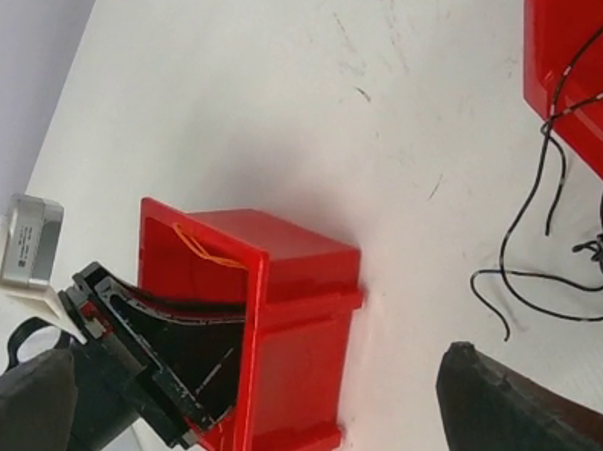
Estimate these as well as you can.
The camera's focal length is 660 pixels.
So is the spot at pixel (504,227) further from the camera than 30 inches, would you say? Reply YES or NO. NO.
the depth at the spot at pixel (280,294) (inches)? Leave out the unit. 12.9
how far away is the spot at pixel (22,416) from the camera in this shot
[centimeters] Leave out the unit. 10.9
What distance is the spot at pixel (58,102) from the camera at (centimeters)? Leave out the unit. 67.7
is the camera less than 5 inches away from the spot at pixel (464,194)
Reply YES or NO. NO.
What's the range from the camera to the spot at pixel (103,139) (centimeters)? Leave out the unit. 60.5
